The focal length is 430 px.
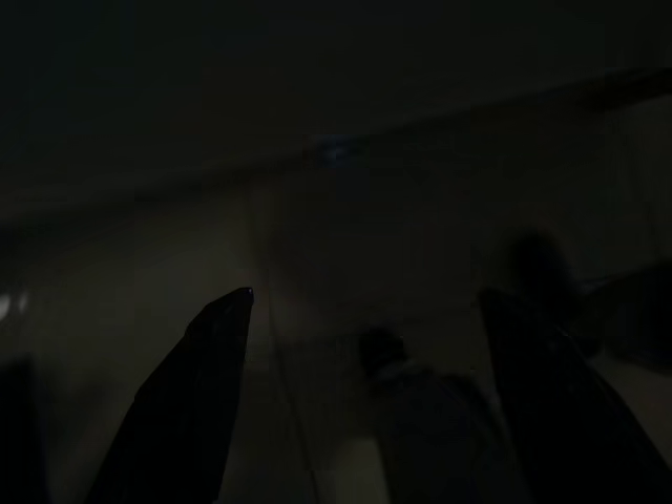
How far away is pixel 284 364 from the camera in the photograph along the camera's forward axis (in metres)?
0.605

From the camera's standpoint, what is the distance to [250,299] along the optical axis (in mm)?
109

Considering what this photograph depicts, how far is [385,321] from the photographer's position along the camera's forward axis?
24.04 inches

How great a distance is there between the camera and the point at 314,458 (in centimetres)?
59.2

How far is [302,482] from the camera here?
23.15 inches

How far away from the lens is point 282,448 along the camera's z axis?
59.4cm

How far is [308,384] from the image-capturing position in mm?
602
